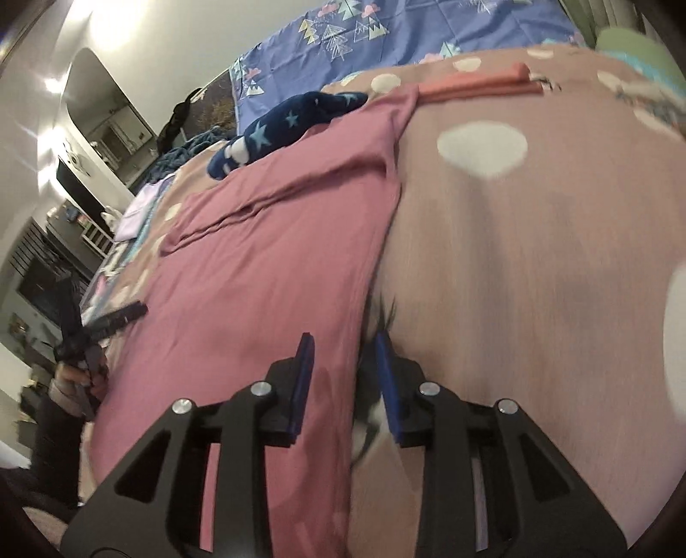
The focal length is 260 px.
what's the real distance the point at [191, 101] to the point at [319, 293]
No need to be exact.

155 centimetres

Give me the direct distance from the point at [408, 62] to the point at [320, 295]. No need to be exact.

93 centimetres

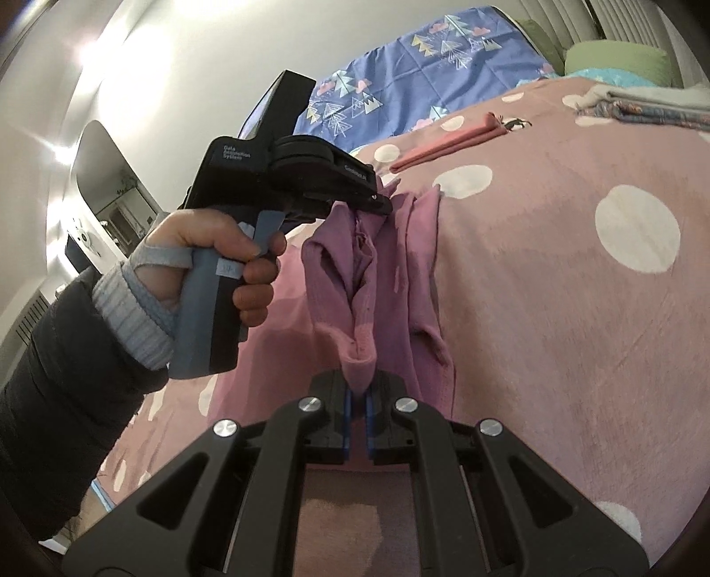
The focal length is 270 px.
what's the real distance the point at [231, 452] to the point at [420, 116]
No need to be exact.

111 centimetres

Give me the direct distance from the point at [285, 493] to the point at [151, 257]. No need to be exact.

14 centimetres

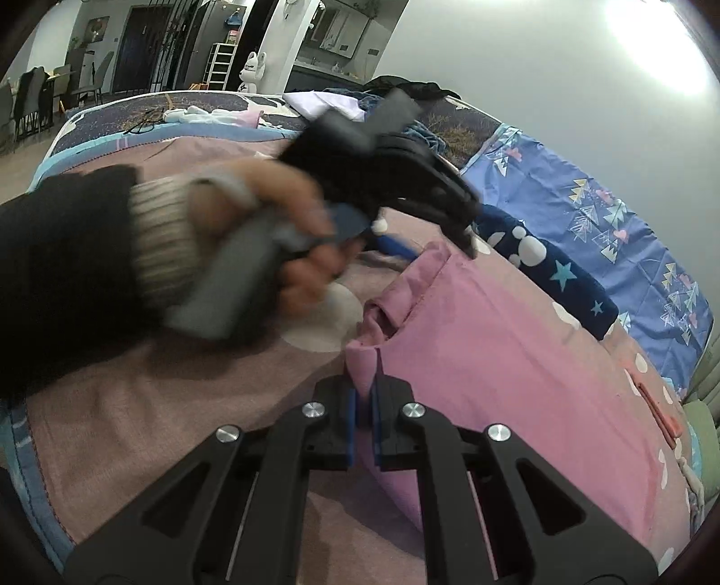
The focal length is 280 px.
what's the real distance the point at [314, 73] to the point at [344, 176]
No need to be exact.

299 centimetres

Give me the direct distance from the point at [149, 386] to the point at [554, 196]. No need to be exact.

125 centimetres

